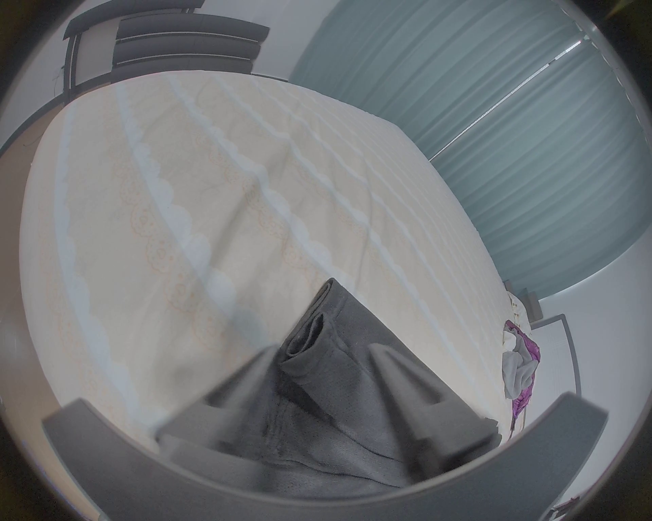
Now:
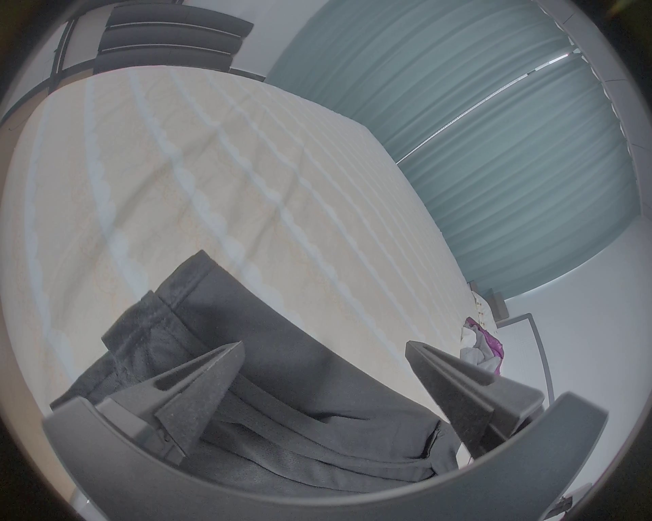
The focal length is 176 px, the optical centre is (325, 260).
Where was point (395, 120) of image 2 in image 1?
[424, 117]
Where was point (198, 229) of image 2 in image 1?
[306, 262]
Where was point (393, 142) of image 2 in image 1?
[423, 139]
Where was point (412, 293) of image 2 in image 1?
[467, 302]
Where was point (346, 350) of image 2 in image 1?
[431, 365]
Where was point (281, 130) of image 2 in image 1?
[340, 139]
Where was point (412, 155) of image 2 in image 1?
[443, 152]
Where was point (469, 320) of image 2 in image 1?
[508, 323]
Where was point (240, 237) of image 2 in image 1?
[345, 267]
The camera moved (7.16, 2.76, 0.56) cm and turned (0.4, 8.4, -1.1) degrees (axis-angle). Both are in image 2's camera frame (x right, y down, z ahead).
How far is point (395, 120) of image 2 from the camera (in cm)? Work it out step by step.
Same point in image 1: (424, 117)
Lens distortion: too large to triangulate
Depth by eye ~ 105.2 cm
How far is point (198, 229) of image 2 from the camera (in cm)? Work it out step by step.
Same point in image 1: (306, 262)
Lens distortion: too large to triangulate
Depth by eye ~ 12.5 cm
